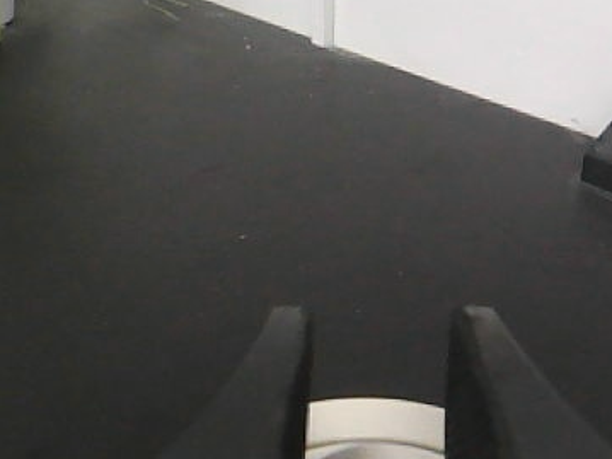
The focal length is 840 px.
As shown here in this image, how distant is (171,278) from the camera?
0.533 m

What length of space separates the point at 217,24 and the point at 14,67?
10.30 inches

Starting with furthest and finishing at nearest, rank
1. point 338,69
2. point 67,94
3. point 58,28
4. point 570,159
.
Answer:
1. point 58,28
2. point 338,69
3. point 67,94
4. point 570,159

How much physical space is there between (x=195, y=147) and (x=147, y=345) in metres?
0.277

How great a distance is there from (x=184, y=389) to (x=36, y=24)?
0.759 metres

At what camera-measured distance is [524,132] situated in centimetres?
73.3

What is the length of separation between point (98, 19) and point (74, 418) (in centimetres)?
76.4

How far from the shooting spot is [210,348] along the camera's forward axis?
469mm

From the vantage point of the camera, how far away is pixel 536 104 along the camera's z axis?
2.521 ft

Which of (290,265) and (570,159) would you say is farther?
(570,159)

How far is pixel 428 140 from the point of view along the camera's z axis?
0.721 metres

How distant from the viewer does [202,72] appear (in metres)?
0.893

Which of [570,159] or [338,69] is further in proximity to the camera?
[338,69]

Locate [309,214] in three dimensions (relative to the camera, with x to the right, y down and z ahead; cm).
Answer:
(0.2, -1.1, 60.4)

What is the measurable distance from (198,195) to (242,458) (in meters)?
0.557

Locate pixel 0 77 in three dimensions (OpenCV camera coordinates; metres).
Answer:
(-0.309, -0.156, 0.880)

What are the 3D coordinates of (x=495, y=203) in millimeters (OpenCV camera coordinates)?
(140, -19, 613)

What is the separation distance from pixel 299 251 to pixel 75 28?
0.622 m

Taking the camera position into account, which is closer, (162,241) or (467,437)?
(467,437)

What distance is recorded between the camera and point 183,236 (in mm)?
580

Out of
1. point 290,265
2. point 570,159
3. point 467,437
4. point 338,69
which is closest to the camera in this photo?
point 467,437

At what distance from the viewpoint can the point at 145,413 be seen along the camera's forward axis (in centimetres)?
42.4

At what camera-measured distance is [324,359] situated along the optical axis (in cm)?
45.7
